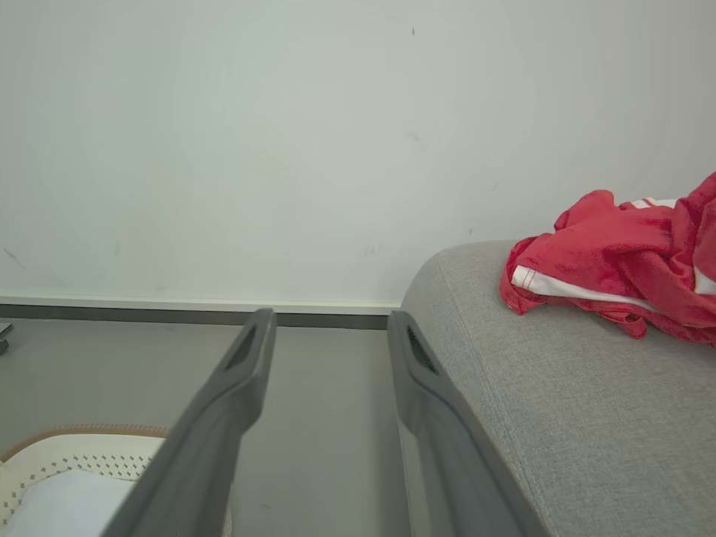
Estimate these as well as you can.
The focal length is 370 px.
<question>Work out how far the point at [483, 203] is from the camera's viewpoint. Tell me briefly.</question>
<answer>The camera sees the point at [483, 203] at a depth of 72.7 cm.</answer>
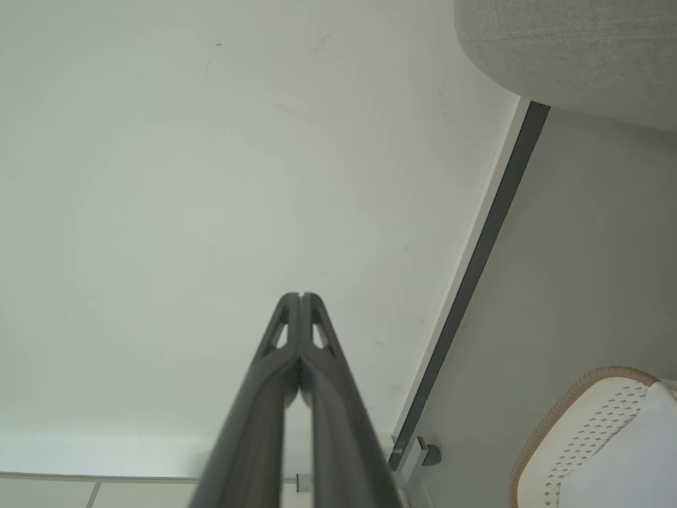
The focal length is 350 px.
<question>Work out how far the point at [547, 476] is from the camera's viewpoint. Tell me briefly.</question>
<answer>The camera sees the point at [547, 476] at a depth of 46.9 cm.</answer>
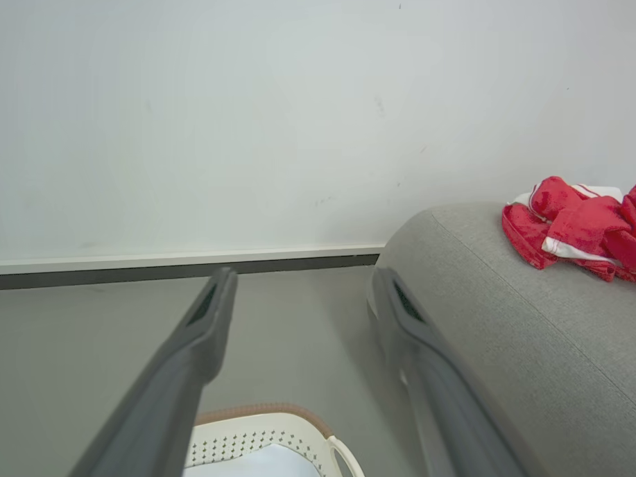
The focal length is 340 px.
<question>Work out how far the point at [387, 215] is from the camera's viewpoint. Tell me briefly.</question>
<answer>The camera sees the point at [387, 215] at a depth of 90.2 cm.</answer>
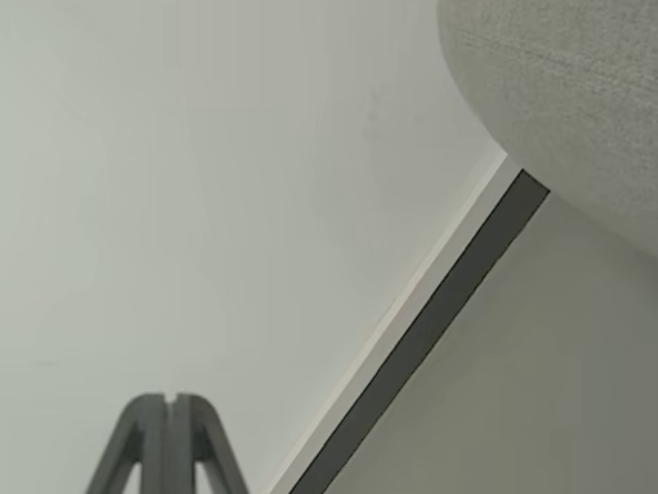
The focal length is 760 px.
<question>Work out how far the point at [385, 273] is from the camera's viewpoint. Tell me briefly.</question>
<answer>The camera sees the point at [385, 273] at a depth of 79.9 cm.</answer>
